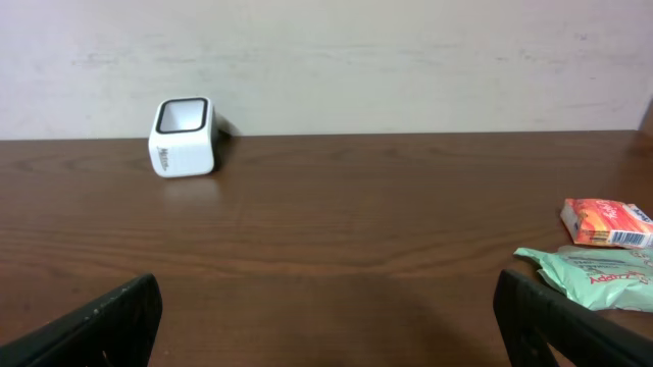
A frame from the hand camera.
Question: What is the separation between the fingertips and the thin pale green packet located at (602, 278)? Answer in cm.
Answer: 32.0 cm.

